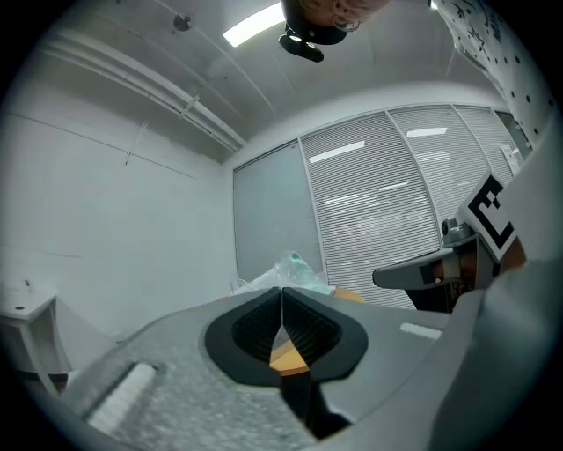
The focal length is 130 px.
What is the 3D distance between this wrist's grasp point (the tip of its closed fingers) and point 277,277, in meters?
0.01

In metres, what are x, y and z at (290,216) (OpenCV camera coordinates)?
(0.107, -0.078, 1.413)

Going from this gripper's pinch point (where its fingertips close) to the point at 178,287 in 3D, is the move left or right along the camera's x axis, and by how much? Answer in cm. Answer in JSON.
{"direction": "left", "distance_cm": 109.3}

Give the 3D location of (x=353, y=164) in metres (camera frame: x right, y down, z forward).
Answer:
(0.737, -0.604, 1.185)

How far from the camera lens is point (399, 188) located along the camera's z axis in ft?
3.14

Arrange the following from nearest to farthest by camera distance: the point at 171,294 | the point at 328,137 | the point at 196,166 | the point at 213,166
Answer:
the point at 171,294, the point at 328,137, the point at 196,166, the point at 213,166

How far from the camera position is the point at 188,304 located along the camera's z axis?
44.97 inches

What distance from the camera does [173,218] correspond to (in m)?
1.26

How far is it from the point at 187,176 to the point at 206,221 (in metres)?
0.66

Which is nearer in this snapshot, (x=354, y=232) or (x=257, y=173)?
(x=354, y=232)

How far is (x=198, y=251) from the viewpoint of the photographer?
1.45m

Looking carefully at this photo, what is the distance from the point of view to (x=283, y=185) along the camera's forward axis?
151.3 cm

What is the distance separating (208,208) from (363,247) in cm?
193.0

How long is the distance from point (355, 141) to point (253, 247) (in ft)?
5.57

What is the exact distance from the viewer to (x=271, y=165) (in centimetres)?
164.9

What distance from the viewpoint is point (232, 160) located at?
2014mm

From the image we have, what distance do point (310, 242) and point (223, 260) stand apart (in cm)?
123.9

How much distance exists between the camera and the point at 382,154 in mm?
1058

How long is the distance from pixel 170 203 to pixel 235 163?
115.8 centimetres

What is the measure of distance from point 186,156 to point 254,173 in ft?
3.37

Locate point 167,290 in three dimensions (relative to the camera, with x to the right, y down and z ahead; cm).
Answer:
(-114.0, 67.4, 100.5)

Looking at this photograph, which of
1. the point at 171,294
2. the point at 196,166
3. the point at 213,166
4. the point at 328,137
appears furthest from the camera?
the point at 213,166

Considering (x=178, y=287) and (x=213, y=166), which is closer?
(x=178, y=287)

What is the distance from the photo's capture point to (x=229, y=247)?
1.70 m

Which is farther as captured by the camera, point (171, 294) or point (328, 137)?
point (328, 137)

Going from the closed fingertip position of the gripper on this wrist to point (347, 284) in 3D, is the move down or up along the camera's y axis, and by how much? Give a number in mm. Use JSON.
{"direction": "down", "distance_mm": 500}

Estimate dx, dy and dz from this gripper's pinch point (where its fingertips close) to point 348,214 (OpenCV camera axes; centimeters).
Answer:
(62.3, -13.7, 103.8)
